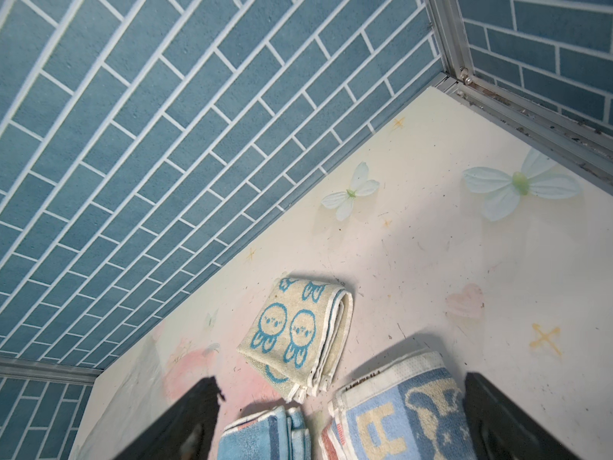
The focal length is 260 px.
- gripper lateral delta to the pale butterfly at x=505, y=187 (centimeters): 19.5 to the right
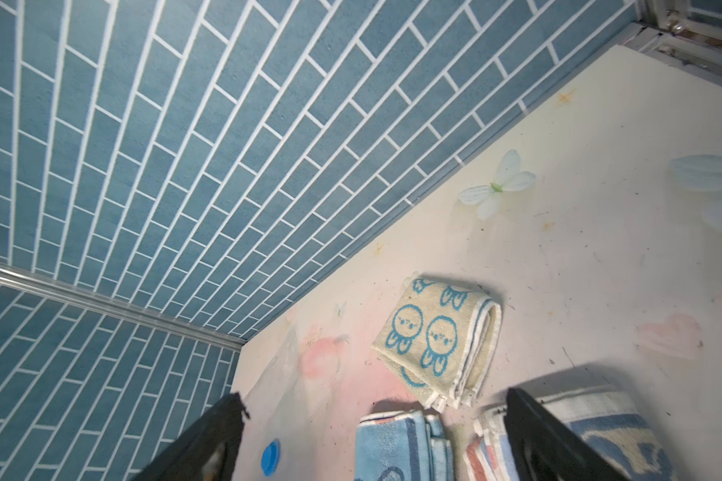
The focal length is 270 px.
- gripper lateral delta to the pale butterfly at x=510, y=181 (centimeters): 21.0 to the right
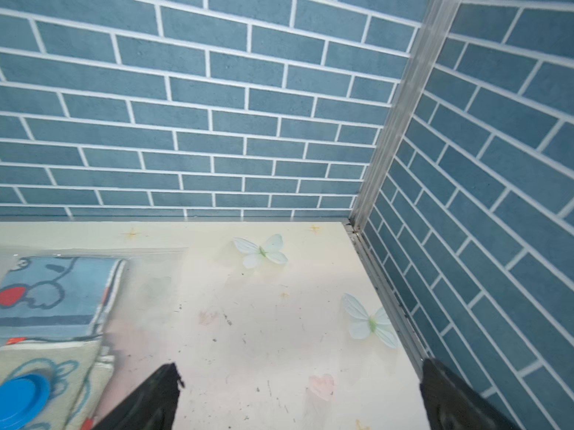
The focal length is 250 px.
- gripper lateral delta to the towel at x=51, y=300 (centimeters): 33.4 to the left
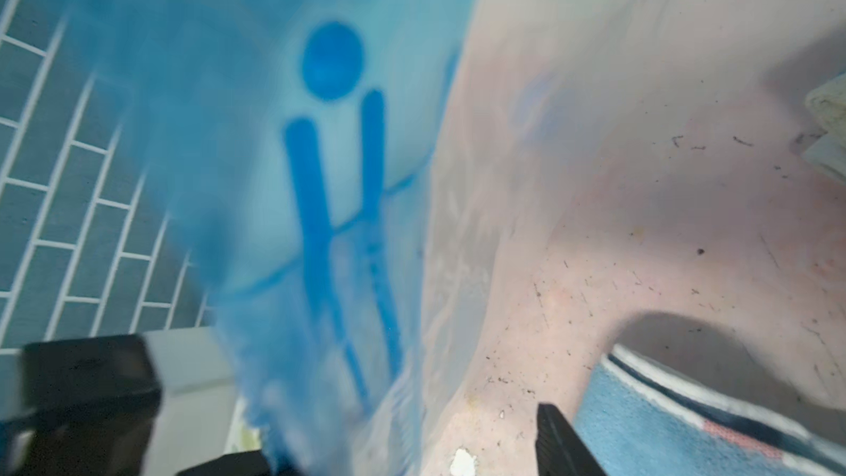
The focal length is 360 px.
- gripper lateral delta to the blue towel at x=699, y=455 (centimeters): 10.8 to the right
